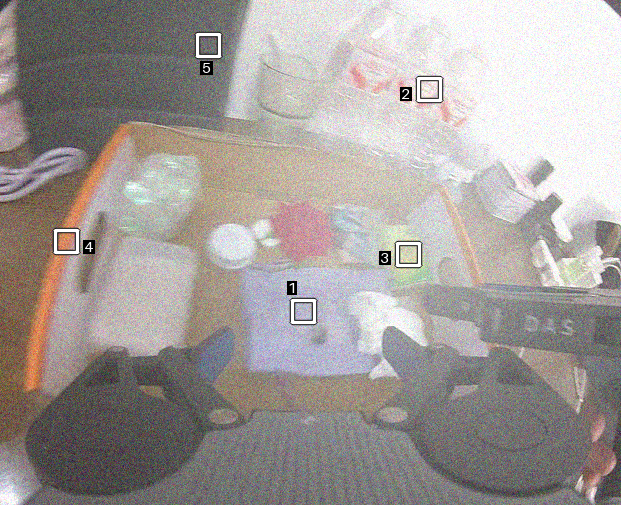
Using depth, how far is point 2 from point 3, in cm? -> Approximately 20.2 cm.
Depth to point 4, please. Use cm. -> Approximately 13.4 cm.
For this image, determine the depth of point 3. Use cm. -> Approximately 28.0 cm.
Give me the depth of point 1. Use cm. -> Approximately 22.9 cm.
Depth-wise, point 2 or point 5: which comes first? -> Point 5.
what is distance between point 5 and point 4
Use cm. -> Approximately 18.4 cm.
